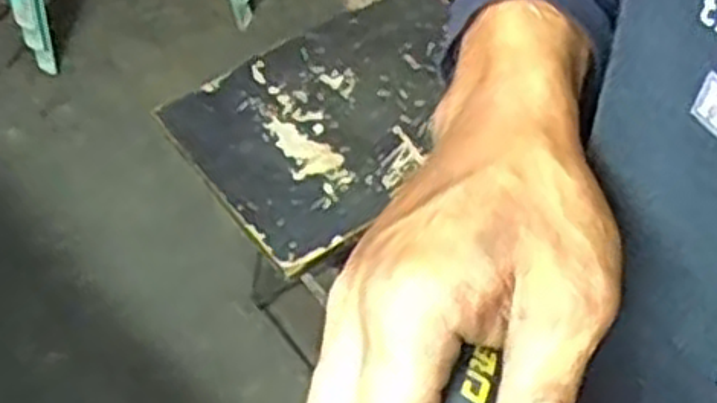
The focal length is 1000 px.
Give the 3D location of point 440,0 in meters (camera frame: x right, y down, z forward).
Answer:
(0.105, -0.258, 1.293)

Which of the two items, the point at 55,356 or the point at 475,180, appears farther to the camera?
the point at 55,356

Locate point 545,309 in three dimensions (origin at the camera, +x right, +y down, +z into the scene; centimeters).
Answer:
(5.2, 3.0, 28.0)

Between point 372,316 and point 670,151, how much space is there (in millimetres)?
104

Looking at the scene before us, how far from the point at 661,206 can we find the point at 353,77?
88.2 cm

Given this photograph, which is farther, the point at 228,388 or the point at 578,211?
the point at 228,388

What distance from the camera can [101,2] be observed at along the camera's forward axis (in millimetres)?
2159

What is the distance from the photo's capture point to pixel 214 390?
1.470 metres

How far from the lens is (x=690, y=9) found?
0.273 meters

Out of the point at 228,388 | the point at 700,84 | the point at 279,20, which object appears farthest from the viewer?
the point at 279,20

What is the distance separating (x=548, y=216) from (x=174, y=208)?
136.2 cm

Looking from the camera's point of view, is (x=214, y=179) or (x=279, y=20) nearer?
(x=214, y=179)

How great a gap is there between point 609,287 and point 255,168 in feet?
2.725

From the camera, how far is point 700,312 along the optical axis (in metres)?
0.323

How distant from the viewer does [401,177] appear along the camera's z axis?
1085 millimetres

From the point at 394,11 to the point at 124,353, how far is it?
64.6cm

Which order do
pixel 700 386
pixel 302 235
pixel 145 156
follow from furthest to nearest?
1. pixel 145 156
2. pixel 302 235
3. pixel 700 386

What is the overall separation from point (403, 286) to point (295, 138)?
854 mm

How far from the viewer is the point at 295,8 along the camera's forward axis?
217.1 cm

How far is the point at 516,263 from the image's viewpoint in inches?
11.06

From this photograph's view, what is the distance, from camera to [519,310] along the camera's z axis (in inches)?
11.14

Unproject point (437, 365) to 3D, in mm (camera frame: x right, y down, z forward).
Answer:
(22, 45, 275)

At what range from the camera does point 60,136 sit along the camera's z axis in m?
1.940
